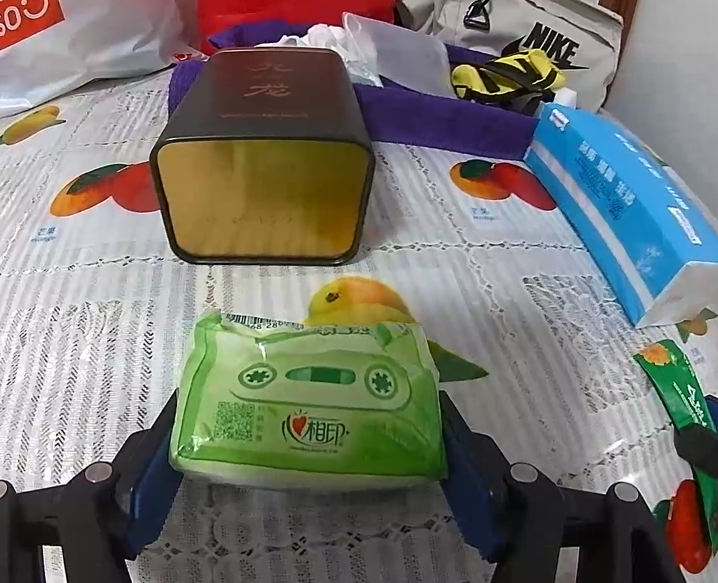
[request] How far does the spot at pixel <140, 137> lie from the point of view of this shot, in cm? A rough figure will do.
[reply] 22 cm or so.
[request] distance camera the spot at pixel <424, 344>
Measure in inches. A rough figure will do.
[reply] Somewhere near 4 in.
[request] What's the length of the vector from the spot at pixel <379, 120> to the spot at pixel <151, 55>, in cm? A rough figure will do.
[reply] My estimate is 25 cm.
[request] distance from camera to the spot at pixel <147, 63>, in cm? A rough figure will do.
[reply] The camera is 29 cm from the spot at pixel <147, 63>.
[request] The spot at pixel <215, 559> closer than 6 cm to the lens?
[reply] no
